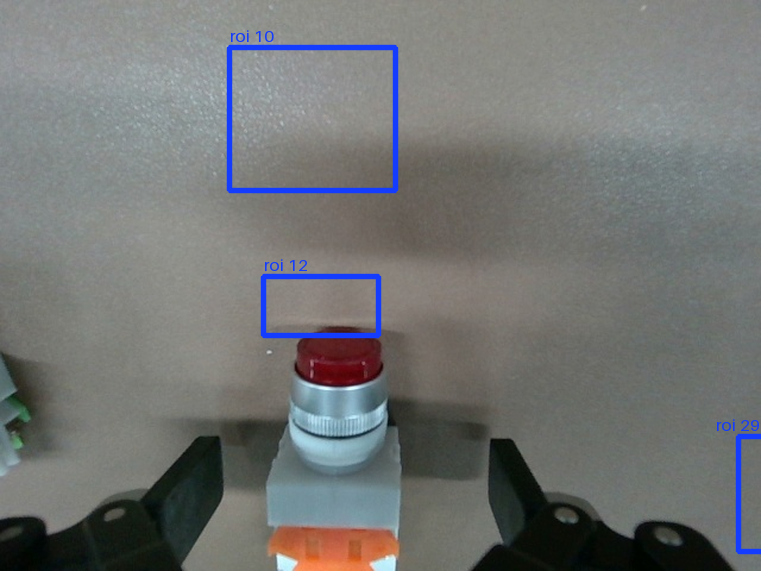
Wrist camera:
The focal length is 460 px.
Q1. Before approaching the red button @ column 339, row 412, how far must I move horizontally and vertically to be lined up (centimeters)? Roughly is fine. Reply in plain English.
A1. You'd go 0 cm left and 3 cm up.

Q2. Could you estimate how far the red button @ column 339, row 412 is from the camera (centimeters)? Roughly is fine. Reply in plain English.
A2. Roughly 12 cm from the viewpoint.

